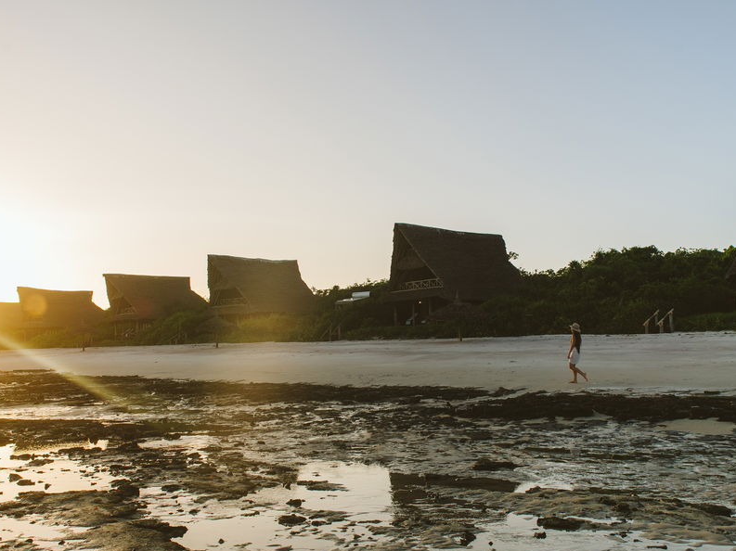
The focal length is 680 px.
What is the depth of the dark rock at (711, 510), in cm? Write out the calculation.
Edge pixels: (688, 504), (733, 512)
Real size ~ 28.7 cm
Size in pixels = sqrt((733 - 688)**2 + (512 - 504)**2) = 46 px
Distance = focal length * real size / size in pixels = 680 * 28.7 / 46 = 424.3 cm
